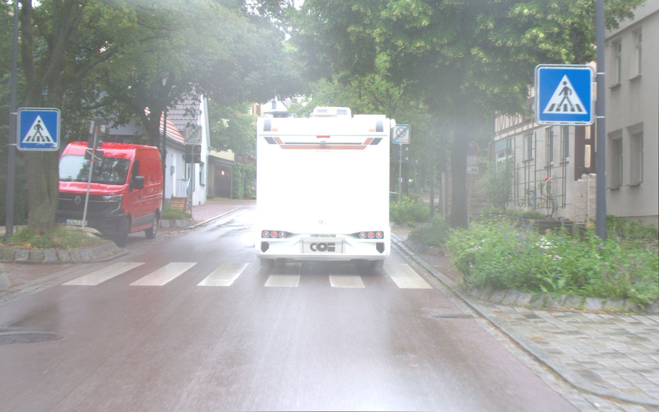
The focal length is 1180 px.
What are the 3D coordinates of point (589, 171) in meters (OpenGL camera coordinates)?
(7.64, 0.89, -34.21)

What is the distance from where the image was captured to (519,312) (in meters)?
14.7

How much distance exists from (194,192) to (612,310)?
140ft

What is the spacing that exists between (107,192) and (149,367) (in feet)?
58.0

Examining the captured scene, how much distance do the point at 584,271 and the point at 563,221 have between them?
19666 millimetres

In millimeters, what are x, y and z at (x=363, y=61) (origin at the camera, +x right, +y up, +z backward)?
(851, 3302, -27826)

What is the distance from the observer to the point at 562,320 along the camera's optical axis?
44.7ft

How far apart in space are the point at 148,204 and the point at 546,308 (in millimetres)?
15927

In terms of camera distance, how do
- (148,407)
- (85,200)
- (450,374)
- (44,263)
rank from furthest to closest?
1. (85,200)
2. (44,263)
3. (450,374)
4. (148,407)

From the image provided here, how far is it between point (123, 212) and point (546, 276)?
47.0ft

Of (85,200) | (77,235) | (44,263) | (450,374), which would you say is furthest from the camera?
(85,200)

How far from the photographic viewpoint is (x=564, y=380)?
9524 millimetres

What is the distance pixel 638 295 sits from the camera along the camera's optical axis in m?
14.0

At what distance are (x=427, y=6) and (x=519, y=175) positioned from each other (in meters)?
16.9

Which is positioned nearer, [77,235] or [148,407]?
[148,407]

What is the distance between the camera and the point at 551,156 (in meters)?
37.7

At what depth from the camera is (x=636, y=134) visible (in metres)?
29.1

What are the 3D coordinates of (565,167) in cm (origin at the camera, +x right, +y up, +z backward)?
(730, 104, -3597)

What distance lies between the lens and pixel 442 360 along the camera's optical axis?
10.4m

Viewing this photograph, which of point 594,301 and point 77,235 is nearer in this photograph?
point 594,301

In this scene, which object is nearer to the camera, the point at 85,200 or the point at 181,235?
the point at 85,200

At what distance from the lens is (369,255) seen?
18.9 meters

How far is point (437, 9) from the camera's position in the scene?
80.9 ft
